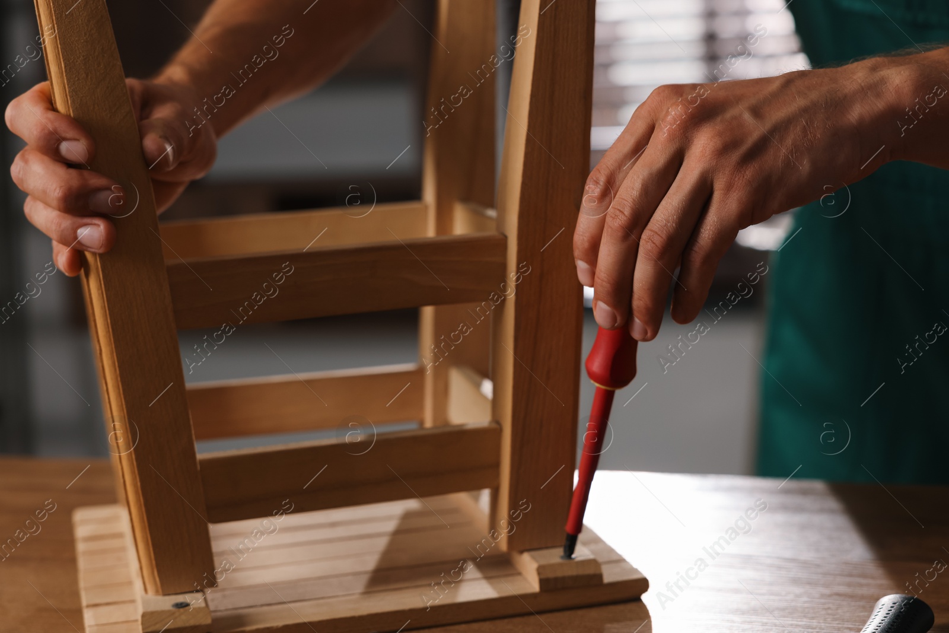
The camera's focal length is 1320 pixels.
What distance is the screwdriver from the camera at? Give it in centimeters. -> Roughly 70.0 centimeters from the viewpoint.
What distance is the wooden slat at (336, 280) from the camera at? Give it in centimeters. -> 70.0 centimeters, roughly.
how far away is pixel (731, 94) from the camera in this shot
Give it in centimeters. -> About 67.3 centimeters from the camera.
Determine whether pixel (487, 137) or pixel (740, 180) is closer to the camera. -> Pixel (740, 180) is nearer.
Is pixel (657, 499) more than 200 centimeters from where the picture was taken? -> nope
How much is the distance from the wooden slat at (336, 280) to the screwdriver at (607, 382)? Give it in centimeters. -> About 15.3 centimeters apart.
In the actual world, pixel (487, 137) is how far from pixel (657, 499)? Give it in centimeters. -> Somewhere around 27.7 centimeters.
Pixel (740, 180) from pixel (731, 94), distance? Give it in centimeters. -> I'd say 4.8 centimeters.
